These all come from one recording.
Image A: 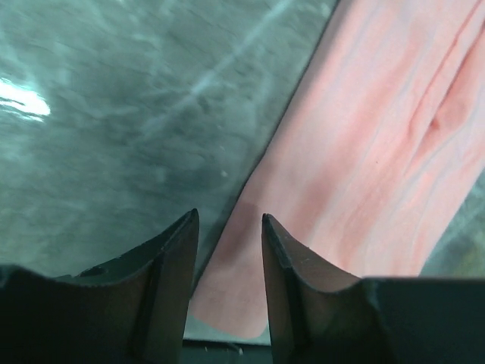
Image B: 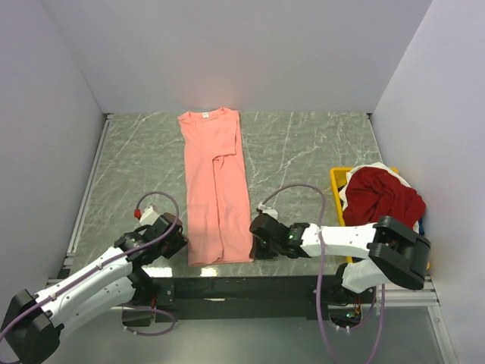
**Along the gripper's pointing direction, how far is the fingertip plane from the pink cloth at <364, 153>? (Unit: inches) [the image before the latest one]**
2.3 in

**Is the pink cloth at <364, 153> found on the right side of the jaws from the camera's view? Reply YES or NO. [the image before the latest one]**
YES

